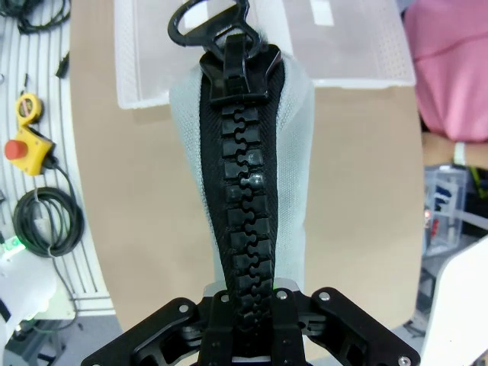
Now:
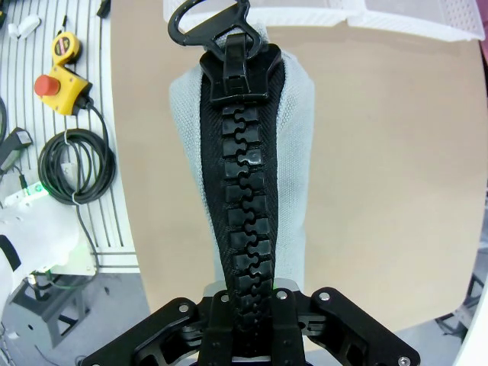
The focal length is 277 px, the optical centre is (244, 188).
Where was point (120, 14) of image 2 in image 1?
[78, 88]
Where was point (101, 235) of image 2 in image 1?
[76, 283]
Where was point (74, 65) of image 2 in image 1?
[37, 125]
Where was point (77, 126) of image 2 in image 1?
[45, 184]
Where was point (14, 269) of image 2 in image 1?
[6, 321]
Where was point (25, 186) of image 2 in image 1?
[3, 241]
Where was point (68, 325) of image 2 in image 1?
[47, 363]
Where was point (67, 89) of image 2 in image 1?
[34, 152]
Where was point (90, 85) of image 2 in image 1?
[54, 145]
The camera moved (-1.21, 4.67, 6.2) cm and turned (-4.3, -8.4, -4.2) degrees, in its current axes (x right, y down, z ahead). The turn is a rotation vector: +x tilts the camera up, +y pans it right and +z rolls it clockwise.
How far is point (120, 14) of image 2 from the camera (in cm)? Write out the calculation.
In image 1: (78, 88)
Lens distortion: too large to triangulate
Estimated depth ~ 30.2 cm
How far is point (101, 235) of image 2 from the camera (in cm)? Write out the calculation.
In image 1: (76, 283)
Lens distortion: too large to triangulate
Estimated depth ~ 50.5 cm
